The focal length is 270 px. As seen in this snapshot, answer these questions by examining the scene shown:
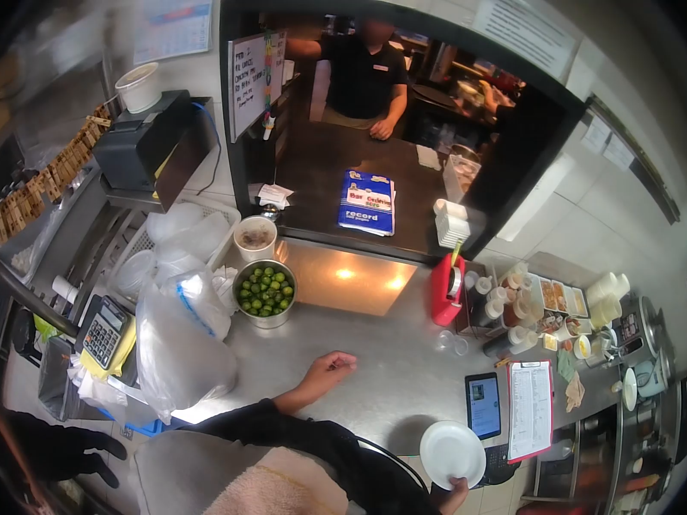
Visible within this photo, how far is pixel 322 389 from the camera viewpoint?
465mm

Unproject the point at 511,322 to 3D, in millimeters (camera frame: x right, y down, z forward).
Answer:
(508, 195, 668)

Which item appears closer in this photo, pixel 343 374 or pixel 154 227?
pixel 343 374

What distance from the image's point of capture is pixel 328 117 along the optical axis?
132.2 centimetres

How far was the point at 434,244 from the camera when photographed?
0.854m

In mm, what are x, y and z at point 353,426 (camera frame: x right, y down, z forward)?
(24, 420, 563)

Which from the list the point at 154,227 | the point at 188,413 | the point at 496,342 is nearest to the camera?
the point at 188,413

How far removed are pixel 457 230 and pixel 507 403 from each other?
1.892ft

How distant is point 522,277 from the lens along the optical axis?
2.337 feet

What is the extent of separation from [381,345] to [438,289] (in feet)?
0.806

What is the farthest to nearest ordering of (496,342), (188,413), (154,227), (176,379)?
(496,342), (154,227), (188,413), (176,379)

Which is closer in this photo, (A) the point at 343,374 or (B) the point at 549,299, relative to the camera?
(A) the point at 343,374

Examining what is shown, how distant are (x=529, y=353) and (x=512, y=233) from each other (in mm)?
428

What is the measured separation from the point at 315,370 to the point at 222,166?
544 millimetres

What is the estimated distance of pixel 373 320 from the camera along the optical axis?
2.370ft

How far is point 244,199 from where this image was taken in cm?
72.1

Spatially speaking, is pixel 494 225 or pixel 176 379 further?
pixel 494 225

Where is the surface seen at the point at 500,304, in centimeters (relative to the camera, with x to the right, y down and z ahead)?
(42.7, 12.6, 62.4)

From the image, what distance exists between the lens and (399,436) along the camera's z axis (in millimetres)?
555

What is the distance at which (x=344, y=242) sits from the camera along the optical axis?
0.832m

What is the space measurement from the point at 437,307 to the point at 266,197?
2.039 ft

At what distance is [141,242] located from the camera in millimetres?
638

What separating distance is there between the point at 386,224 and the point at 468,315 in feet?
1.267
